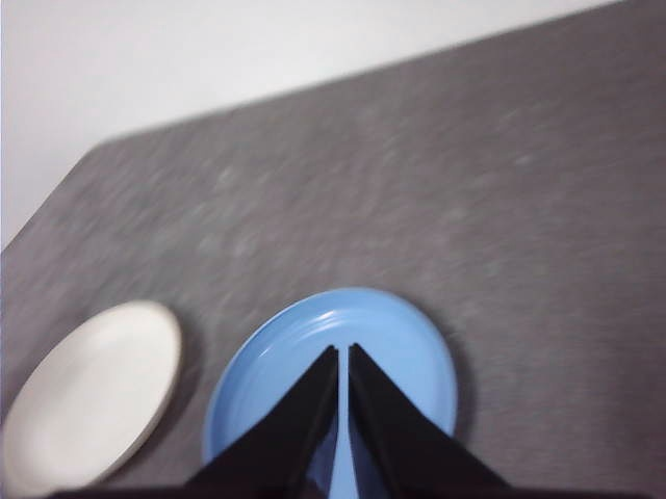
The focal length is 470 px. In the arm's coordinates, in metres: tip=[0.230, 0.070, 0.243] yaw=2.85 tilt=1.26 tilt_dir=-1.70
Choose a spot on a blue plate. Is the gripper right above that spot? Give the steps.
Blue plate: pixel (376, 319)
Where the gripper would land: below the image
Gap right in the image ~ -0.061 m
Gap up in the image ~ 0.183 m
Image right, in the arm's axes = (cos(yaw), sin(yaw)) = (cos(2.85), sin(2.85)) = (-0.958, 0.287)
Image up, in the arm's axes = (-sin(yaw), cos(yaw)) = (-0.287, -0.958)
Move = gap right * image right + gap up * image up = -0.061 * (-0.958, 0.287) + 0.183 * (-0.287, -0.958) = (0.006, -0.193) m
New position = tip + move = (0.230, 0.070) + (0.006, -0.193) = (0.236, -0.123) m
Length of the move = sqrt(0.006**2 + (-0.193)**2) = 0.193 m
Lined up (within 0.02 m)? 0.193 >= 0.02, so no
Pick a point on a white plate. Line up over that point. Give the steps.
White plate: pixel (91, 402)
Where the gripper would land: below the image
Gap right in the image ~ -0.367 m
Gap up in the image ~ 0.178 m
Image right, in the arm's axes = (cos(yaw), sin(yaw)) = (cos(2.85), sin(2.85)) = (-0.958, 0.287)
Image up, in the arm's axes = (-sin(yaw), cos(yaw)) = (-0.287, -0.958)
Move = gap right * image right + gap up * image up = -0.367 * (-0.958, 0.287) + 0.178 * (-0.287, -0.958) = (0.300, -0.276) m
New position = tip + move = (0.230, 0.070) + (0.300, -0.276) = (0.530, -0.206) m
Length of the move = sqrt(0.300**2 + (-0.276)**2) = 0.408 m
Lined up already (within 0.02 m)? 0.408 >= 0.02, so no
